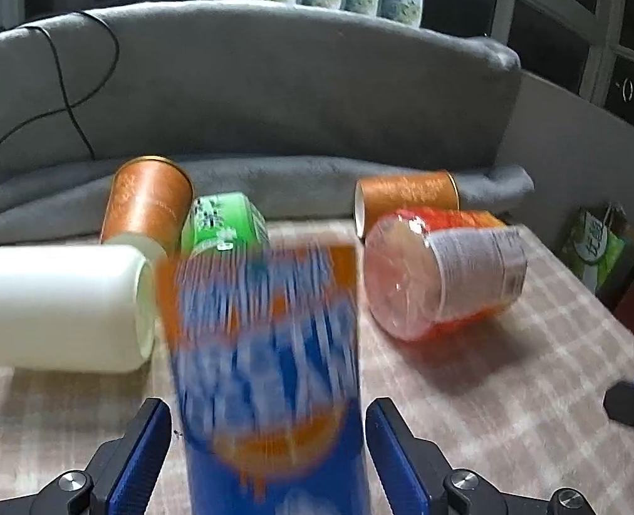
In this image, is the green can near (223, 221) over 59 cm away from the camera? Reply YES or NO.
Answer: NO
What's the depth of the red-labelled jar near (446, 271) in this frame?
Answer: 20.5 cm
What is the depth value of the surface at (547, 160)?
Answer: 51.1 cm
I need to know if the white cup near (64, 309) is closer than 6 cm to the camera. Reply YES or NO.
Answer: NO
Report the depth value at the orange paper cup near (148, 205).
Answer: 24.9 cm
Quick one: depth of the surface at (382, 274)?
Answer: 25.3 cm
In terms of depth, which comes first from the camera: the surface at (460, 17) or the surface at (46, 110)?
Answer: the surface at (46, 110)
